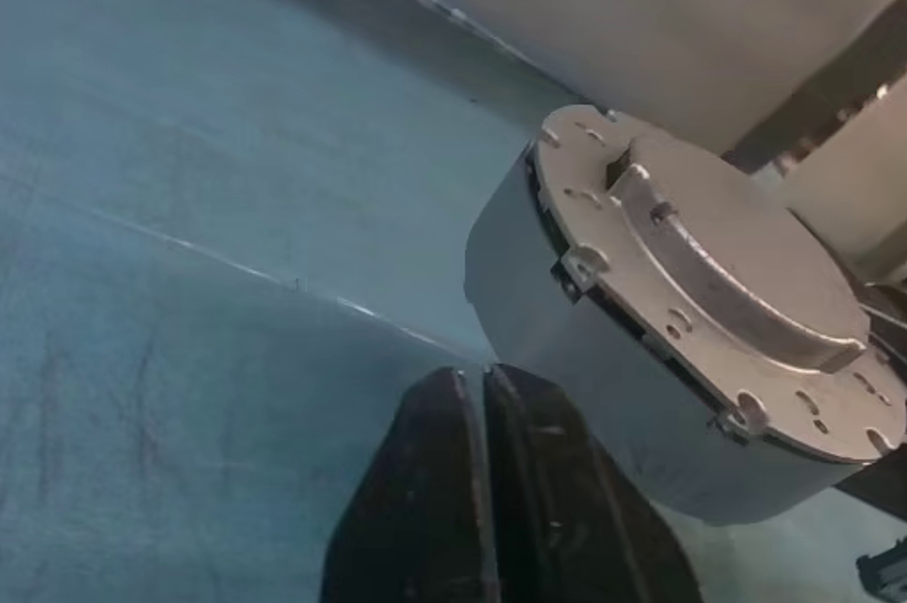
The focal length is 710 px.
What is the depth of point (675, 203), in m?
0.13
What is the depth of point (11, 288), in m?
0.16
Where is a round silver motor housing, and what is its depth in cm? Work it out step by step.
Pixel: (636, 275)
Opposite edges: (515, 165), (848, 474)
Span in pixels = √((848 − 515)² + (474 − 165)²) = 454 px
Physical span ≈ 7.8 cm
Distance from the camera = focal length × physical span ÷ span in pixels = 710 × 7.8 ÷ 454 = 12.2 cm
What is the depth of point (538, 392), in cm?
8.1
